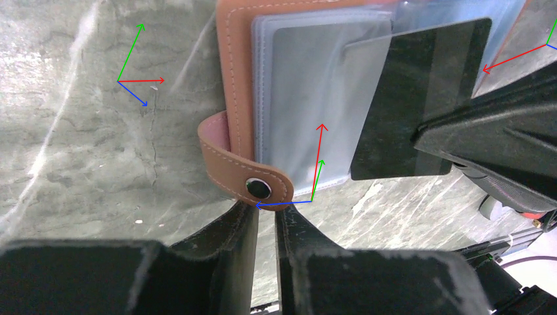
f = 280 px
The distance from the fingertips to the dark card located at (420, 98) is 8.7 cm.
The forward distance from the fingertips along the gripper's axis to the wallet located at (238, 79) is 0.9 cm.
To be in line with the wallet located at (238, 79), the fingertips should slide 0.9 cm left.
